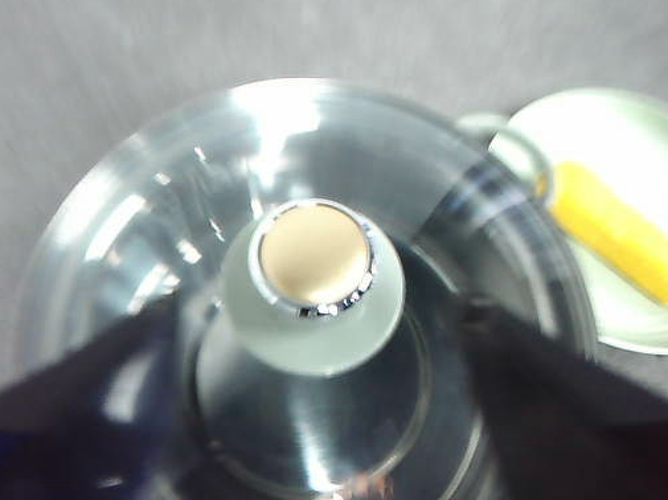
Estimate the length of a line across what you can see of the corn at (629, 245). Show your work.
Real size ≈ 3.7 cm
Endpoints: (613, 266), (649, 222)
Apparent size = √((649 − 613)² + (266 − 222)²) = 57 px
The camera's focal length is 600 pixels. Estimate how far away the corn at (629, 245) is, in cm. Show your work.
Distance from the camera = focal length × real size ÷ apparent size = 600 × 3.7 ÷ 57 = 38.9 cm
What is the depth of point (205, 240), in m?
0.33
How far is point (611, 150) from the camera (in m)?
0.47
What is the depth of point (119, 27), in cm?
52.9
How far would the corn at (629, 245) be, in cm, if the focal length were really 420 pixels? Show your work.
Distance from the camera = focal length × real size ÷ apparent size = 420 × 3.7 ÷ 57 = 27.3 cm
